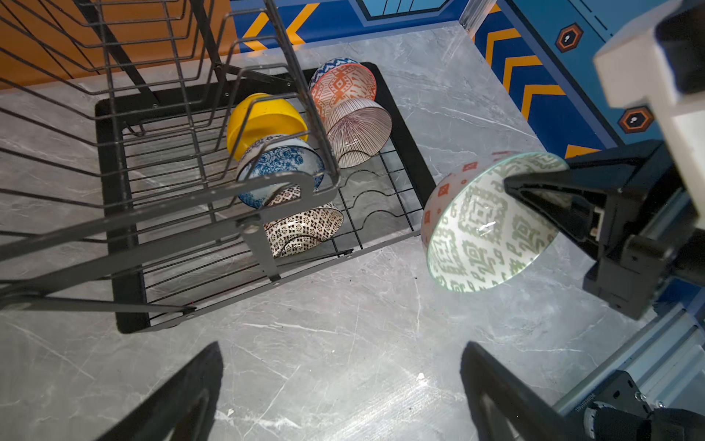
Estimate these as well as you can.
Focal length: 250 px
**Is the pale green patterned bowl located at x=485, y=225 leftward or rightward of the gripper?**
right

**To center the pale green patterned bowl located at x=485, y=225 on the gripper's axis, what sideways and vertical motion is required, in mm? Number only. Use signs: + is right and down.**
137, 25

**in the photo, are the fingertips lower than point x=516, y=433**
no

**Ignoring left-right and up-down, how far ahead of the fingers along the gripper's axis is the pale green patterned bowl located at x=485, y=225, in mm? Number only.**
143

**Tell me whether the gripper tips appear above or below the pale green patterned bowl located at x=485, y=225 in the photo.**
below

